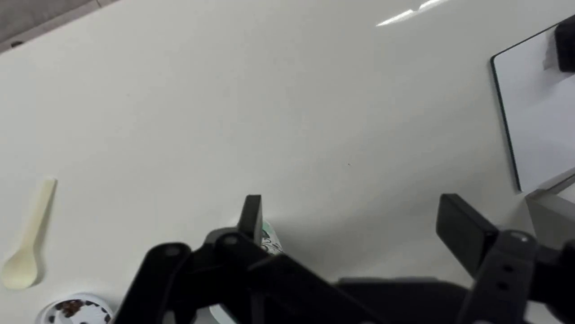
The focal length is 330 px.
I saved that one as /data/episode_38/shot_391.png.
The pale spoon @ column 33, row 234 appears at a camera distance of 14.7 in.
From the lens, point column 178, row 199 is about 15.4 in away.
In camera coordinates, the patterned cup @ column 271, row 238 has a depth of 16.3 in.
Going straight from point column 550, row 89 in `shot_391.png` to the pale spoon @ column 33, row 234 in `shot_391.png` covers 25.3 in.
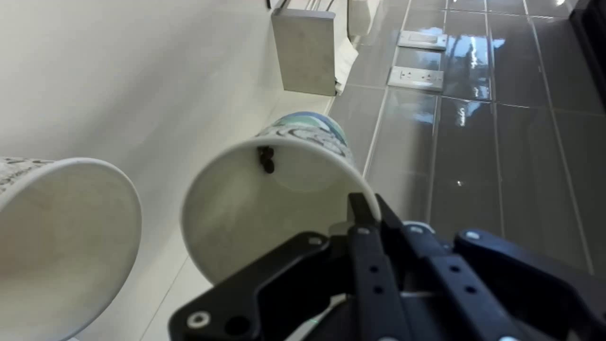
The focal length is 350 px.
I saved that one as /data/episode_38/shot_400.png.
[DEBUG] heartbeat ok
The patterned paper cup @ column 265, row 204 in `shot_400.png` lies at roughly 8.4 in from the camera.
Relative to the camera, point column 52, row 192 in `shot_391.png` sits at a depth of 14.5 in.
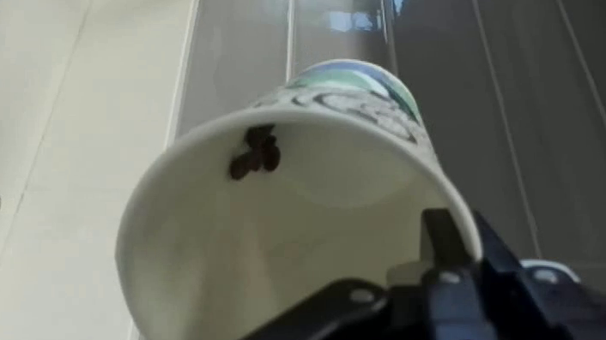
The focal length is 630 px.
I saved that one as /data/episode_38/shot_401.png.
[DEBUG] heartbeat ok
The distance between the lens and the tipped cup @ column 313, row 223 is 8.8 in.
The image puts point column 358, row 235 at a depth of 8.6 in.
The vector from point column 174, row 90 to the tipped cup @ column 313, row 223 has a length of 16.2 in.
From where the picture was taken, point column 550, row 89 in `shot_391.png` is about 16.3 in away.
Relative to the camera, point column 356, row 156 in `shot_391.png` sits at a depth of 16.0 in.
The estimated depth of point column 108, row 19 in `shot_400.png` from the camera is 11.1 in.
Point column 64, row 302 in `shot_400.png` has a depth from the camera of 7.5 in.
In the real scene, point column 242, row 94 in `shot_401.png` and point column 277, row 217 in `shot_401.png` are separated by 15.9 in, point to point.
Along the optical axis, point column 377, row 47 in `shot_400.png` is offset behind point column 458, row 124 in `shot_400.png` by 6.8 in.
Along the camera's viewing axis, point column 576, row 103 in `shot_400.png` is 25.7 in out.
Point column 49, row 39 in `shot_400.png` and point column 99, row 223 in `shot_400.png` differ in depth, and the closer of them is point column 99, row 223 in `shot_400.png`.
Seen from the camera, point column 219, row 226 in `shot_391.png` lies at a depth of 16.2 in.
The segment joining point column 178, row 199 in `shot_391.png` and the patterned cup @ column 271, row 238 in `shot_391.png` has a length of 4.9 in.
